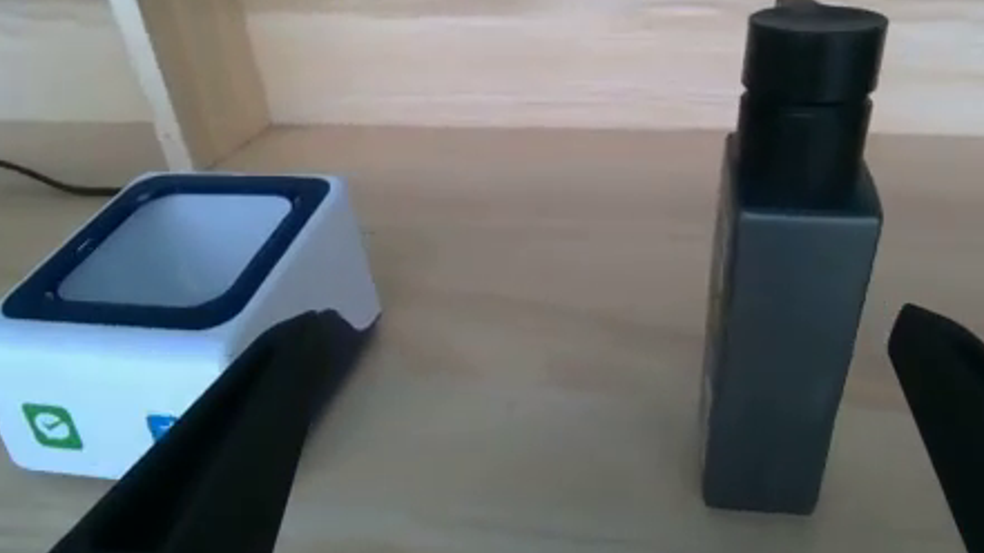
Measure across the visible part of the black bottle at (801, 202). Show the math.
True size ≈ 13.7 cm
Endpoints: (764, 508), (825, 6)
Size in pixels = √((825 - 764)² + (508 - 6)²) = 506 px
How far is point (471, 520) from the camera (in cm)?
22.8
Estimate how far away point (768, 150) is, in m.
0.161
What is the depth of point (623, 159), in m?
0.443
